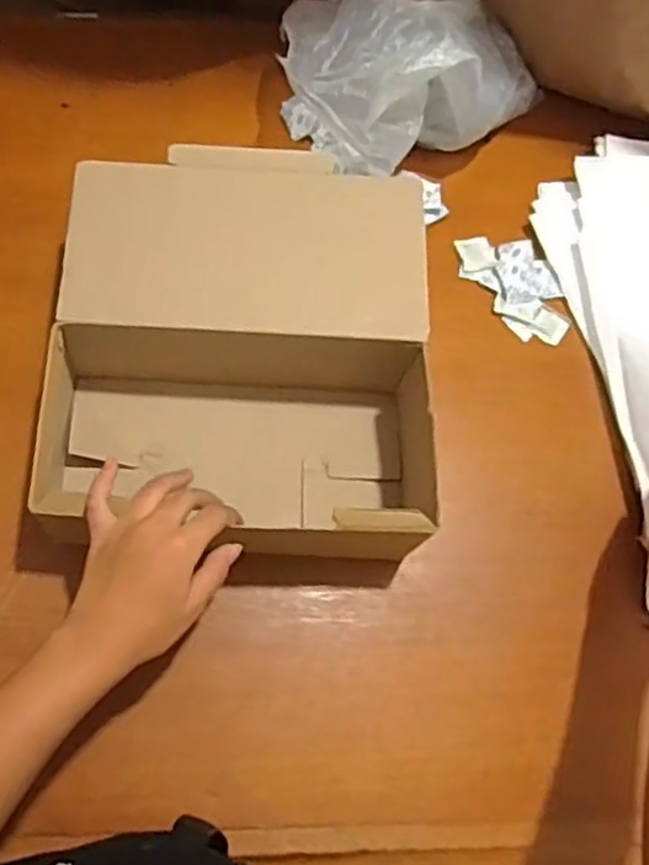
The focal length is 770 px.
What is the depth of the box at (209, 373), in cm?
60.1
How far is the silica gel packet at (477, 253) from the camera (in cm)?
69.7
